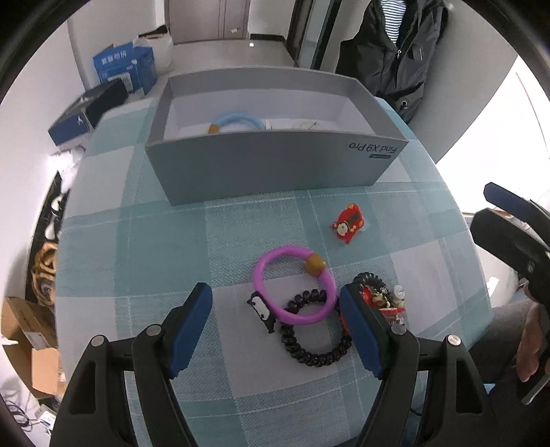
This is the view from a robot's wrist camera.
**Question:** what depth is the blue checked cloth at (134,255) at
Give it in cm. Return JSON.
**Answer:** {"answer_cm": 12.6}

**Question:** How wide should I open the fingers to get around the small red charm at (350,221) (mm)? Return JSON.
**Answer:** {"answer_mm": 18}

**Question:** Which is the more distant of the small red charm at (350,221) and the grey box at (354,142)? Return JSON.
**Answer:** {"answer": "small red charm"}

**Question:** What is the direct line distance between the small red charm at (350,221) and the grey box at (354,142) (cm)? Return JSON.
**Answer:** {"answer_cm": 5.6}

